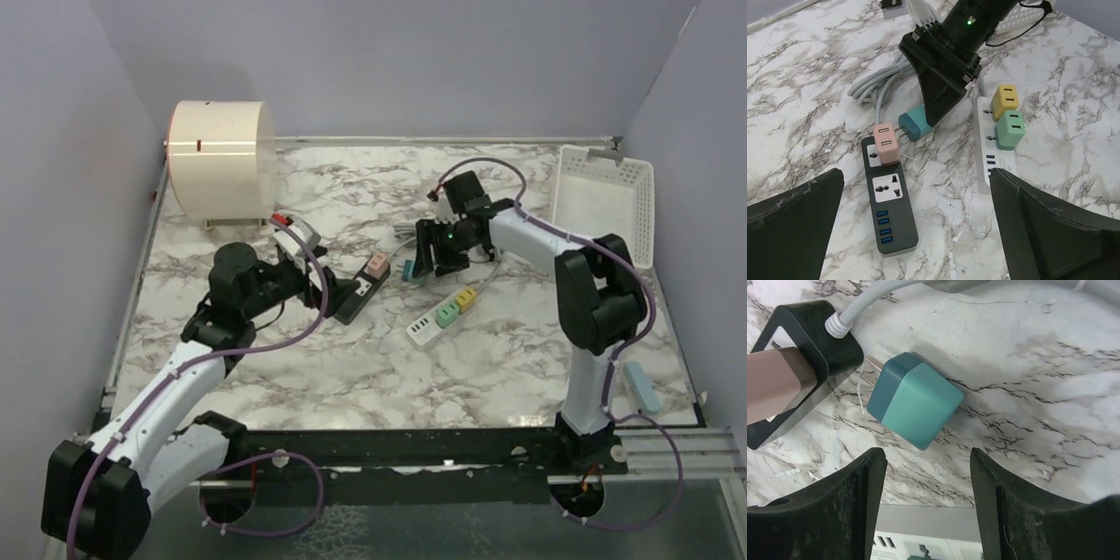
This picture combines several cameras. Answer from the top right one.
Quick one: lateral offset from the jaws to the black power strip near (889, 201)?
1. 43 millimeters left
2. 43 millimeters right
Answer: 1.
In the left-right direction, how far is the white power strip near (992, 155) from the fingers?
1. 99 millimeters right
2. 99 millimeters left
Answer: 1.
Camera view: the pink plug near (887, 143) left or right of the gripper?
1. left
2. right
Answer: 1.
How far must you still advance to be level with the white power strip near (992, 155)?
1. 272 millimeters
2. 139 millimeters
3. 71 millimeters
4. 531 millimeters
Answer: 2.
